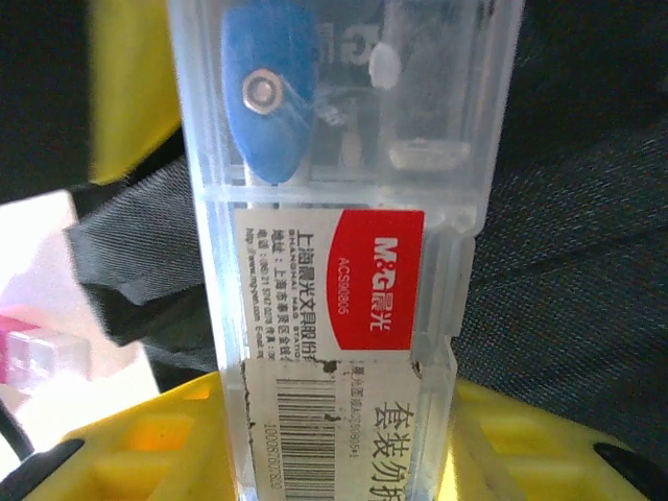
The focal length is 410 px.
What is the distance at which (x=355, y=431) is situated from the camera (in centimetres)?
7.4

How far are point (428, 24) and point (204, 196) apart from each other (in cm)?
4.0

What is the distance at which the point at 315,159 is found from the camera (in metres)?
0.059

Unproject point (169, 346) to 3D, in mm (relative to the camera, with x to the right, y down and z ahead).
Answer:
(-62, 38, 158)

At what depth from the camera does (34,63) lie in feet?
0.163

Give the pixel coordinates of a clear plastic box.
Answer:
(344,157)

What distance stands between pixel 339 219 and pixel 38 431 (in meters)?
0.366

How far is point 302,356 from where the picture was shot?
0.069m

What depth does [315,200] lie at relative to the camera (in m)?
0.061

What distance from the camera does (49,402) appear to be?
0.990 feet

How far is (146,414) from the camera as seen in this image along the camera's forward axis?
0.072 metres

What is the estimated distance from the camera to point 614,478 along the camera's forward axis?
0.179ft

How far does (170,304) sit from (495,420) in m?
0.117

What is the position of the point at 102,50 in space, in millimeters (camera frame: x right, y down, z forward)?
(-29, -26, 52)

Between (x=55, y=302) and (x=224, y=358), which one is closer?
(x=224, y=358)

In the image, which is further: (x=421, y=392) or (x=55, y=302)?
(x=55, y=302)

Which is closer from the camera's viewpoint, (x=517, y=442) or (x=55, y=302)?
(x=517, y=442)
